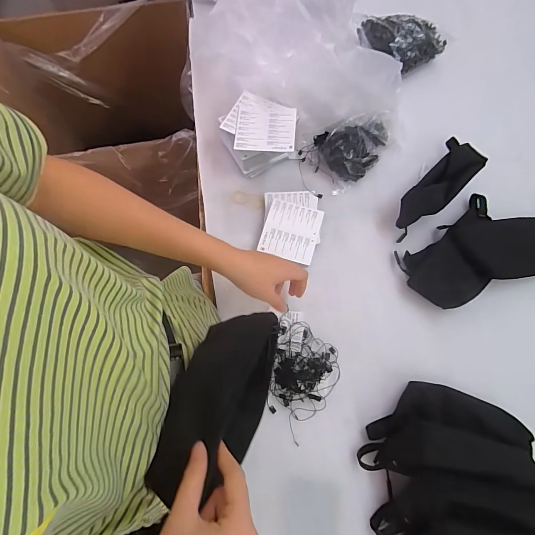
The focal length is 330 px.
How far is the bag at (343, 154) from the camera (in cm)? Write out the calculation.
Edge pixels: (310, 146), (385, 146)
Real span ≈ 13.2 cm
Span in the image = 385 - 310 = 75 px
Depth = focal length * real span / span in the image = 330 * 13.2 / 75 = 58.1 cm
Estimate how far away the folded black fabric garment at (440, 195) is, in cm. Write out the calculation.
Edge pixels: (480, 153), (396, 241)
Real span ≈ 20.8 cm
Span in the image = sqrt((480 - 396)^2 + (241 - 153)^2) = 122 px
Depth = focal length * real span / span in the image = 330 * 20.8 / 122 = 56.3 cm
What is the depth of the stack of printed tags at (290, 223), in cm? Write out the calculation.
Edge pixels: (306, 191), (295, 262)
Real span ≈ 12.2 cm
Span in the image = sqrt((306 - 295)^2 + (262 - 191)^2) = 72 px
Depth = focal length * real span / span in the image = 330 * 12.2 / 72 = 55.9 cm
